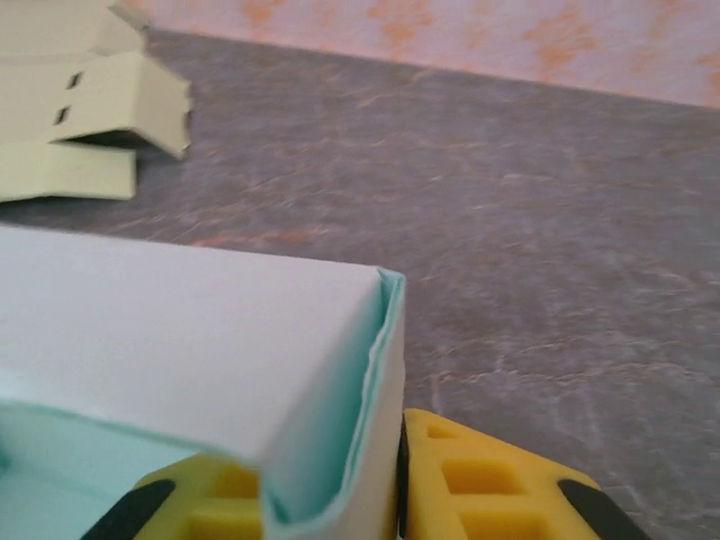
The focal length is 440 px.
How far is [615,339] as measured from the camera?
0.732ft

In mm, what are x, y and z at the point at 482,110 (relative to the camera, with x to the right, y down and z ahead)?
(98, -130, 365)

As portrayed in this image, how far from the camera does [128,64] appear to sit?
322 mm

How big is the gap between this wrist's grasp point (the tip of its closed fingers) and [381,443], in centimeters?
2.1

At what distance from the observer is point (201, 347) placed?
7.2 cm

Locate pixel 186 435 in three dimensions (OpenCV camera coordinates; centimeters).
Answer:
(-2.3, 2.2, 5.7)

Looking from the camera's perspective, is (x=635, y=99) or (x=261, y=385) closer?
(x=261, y=385)

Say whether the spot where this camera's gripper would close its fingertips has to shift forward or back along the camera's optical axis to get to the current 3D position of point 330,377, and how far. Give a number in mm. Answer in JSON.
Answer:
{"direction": "back", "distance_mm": 23}

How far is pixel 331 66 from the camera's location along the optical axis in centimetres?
40.9

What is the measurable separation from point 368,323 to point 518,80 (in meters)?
0.396

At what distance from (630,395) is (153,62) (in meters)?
0.383

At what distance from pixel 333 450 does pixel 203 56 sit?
1.443 ft

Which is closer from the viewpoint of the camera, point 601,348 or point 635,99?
point 601,348

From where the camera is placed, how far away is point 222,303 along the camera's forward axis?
82 mm

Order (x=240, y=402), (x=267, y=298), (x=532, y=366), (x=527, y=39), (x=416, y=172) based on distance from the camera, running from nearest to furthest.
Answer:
(x=240, y=402)
(x=267, y=298)
(x=532, y=366)
(x=416, y=172)
(x=527, y=39)

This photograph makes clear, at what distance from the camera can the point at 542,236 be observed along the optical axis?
27.0cm

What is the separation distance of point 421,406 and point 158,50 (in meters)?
0.420

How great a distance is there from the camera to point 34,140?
10.66 inches

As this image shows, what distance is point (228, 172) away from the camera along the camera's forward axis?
0.301 meters

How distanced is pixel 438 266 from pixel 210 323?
0.618ft

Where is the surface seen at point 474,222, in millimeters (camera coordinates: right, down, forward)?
(69, -28, 276)

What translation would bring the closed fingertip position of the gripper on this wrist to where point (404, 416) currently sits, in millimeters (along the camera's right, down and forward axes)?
(7, -6, -8)

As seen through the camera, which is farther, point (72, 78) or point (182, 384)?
point (72, 78)

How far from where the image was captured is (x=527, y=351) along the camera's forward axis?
0.710 ft

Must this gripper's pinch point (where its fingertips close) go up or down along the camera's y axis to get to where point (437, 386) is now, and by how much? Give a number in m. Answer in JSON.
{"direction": "down", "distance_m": 0.020}

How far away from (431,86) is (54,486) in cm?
37.7

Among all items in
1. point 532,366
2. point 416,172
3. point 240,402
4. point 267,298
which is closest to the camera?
point 240,402
